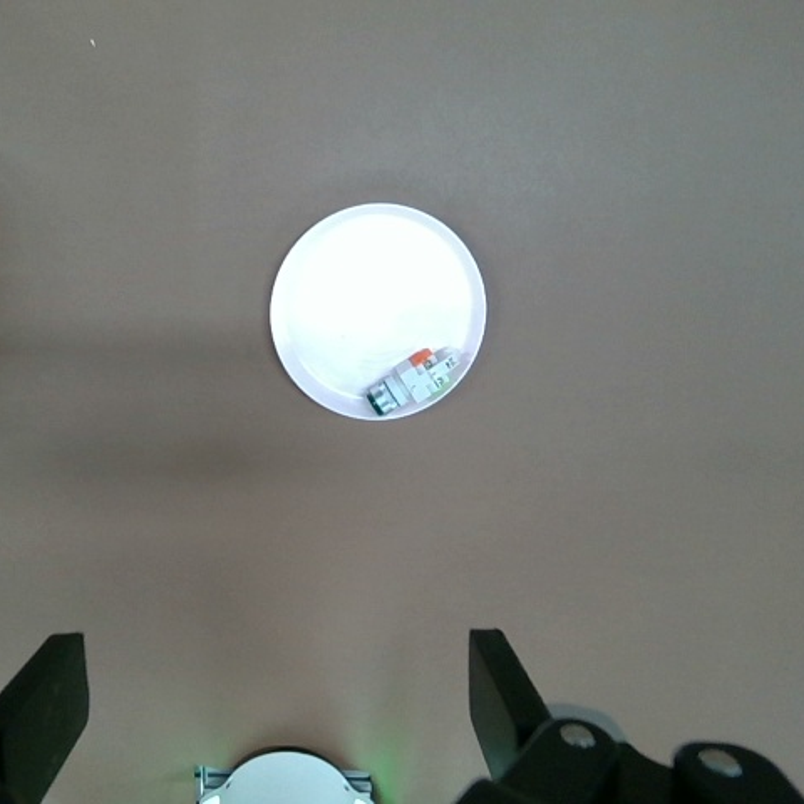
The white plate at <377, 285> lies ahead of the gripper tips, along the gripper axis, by 41.4cm.
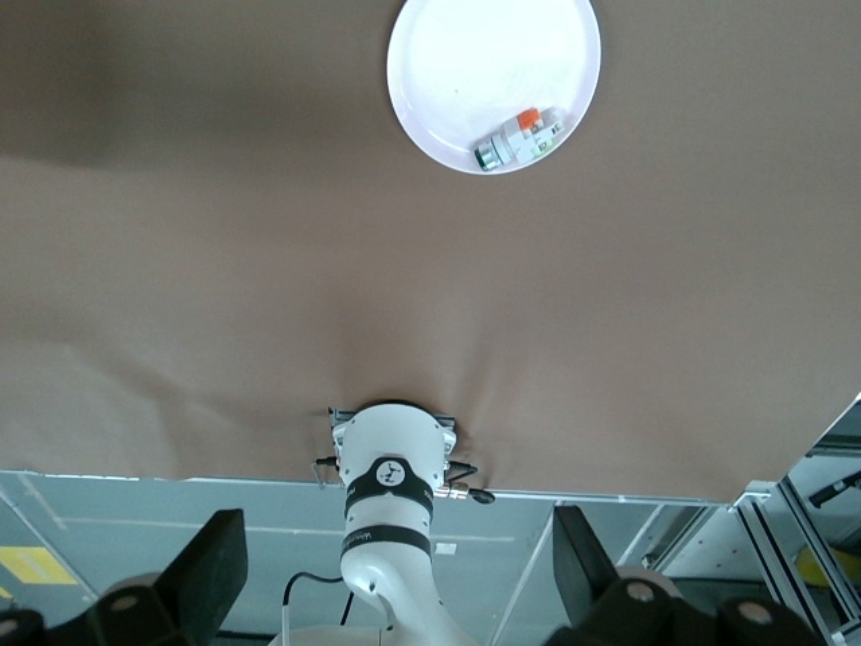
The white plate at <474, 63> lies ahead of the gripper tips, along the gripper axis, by 32.7cm.
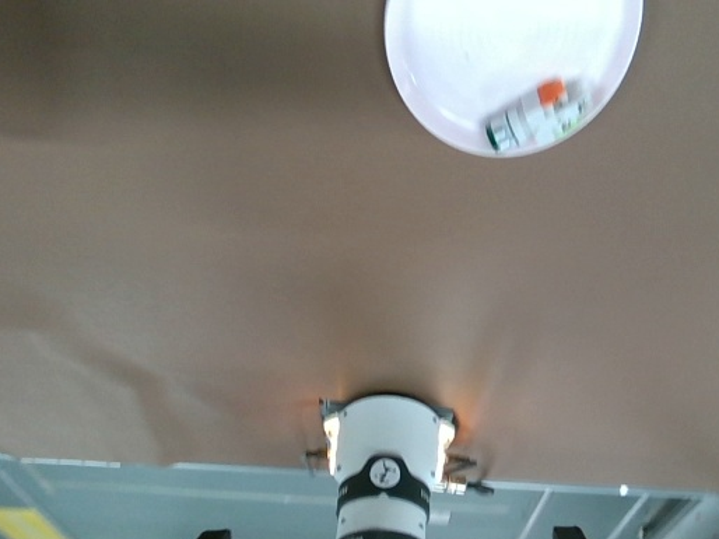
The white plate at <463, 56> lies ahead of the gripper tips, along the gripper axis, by 28.3cm.
